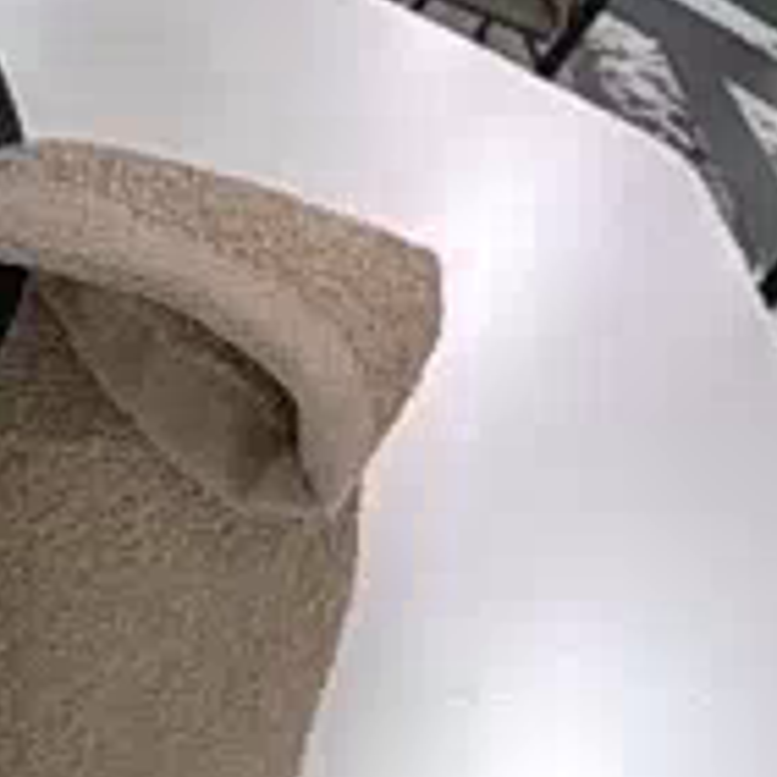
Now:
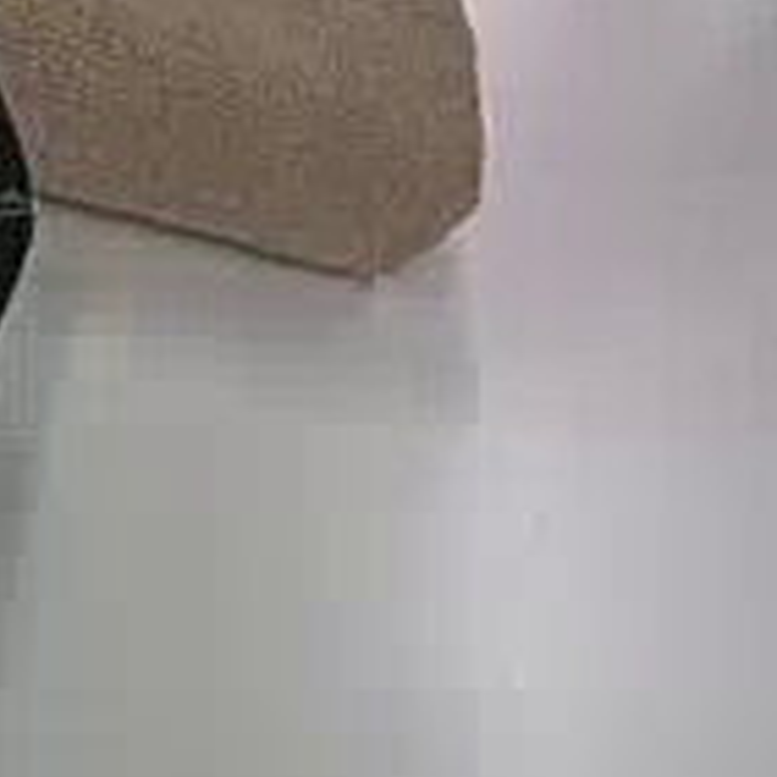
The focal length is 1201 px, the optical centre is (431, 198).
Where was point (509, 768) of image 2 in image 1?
out of view
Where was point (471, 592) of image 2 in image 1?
out of view
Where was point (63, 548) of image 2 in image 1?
out of view
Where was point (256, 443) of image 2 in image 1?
out of view
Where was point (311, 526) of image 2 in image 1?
out of view
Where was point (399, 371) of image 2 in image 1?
out of view
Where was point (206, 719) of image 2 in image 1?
out of view
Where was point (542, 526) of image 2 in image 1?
out of view
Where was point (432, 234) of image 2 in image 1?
out of view
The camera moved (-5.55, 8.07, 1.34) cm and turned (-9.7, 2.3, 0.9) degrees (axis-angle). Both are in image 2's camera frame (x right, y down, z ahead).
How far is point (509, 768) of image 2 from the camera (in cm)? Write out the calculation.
Same point in image 1: out of view, so can't triangulate
Depth by eye ≈ 21.9 cm
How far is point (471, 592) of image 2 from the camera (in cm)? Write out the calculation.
Same point in image 1: out of view, so can't triangulate
Depth by eye ≈ 24.4 cm
